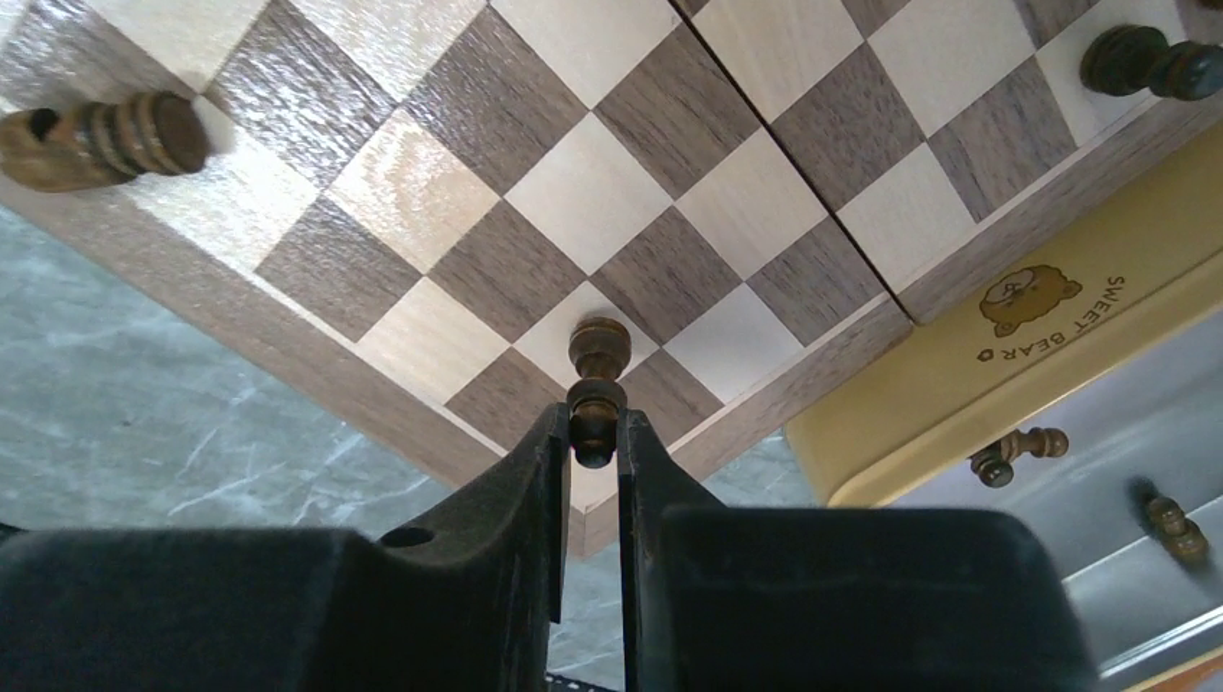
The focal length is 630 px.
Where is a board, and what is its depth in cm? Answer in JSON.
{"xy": [476, 245], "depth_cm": 16.0}
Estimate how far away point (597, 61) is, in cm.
13.9
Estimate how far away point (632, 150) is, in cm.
15.0
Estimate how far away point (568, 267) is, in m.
0.17
